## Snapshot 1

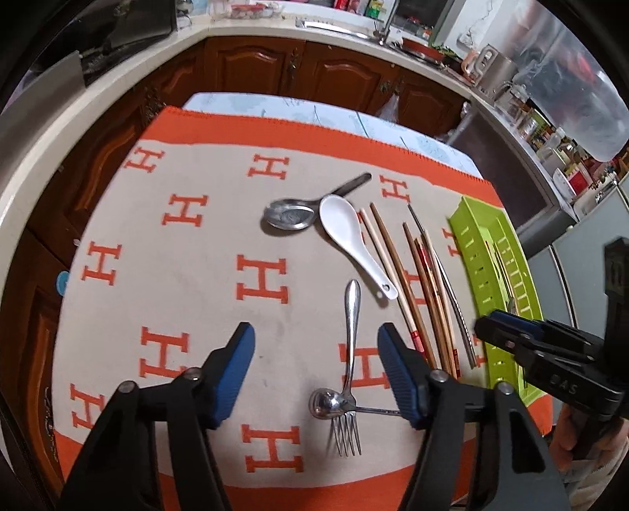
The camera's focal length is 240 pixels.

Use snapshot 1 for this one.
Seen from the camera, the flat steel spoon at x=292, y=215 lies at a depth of 241 millimeters.
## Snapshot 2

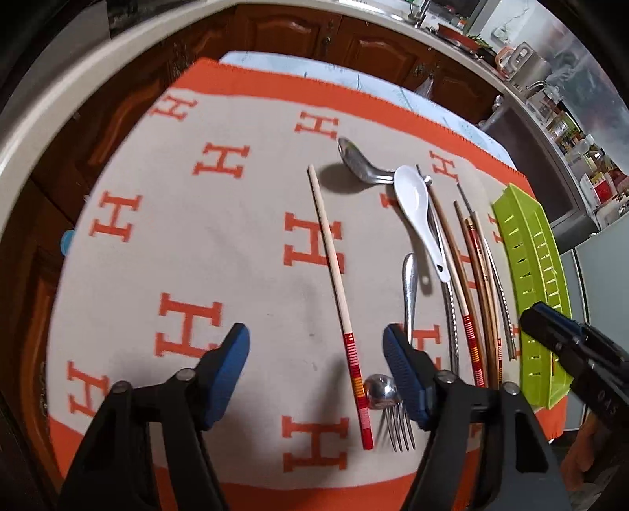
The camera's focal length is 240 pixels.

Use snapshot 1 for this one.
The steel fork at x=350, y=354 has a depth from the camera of 199 millimeters.
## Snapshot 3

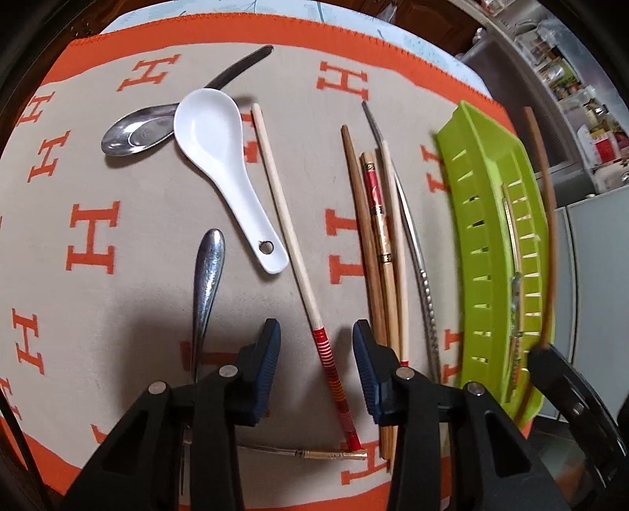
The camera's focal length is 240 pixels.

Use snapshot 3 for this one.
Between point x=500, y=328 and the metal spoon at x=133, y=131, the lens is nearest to the metal spoon at x=133, y=131.
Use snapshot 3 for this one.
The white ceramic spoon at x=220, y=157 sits 121 millimeters from the camera.
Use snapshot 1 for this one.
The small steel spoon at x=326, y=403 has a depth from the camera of 175 millimeters.
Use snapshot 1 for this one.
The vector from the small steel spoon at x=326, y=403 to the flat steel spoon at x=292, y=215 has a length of 180 millimeters.
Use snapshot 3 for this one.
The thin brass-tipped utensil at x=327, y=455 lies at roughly 120 millimeters from the camera.
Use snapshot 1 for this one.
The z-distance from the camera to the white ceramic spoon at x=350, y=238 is 248 millimeters.
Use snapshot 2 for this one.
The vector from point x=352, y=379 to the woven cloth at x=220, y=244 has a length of 134 millimeters.
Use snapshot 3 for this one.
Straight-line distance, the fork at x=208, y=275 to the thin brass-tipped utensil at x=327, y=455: 133 millimeters.
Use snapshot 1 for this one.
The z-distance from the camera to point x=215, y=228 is 226 millimeters.
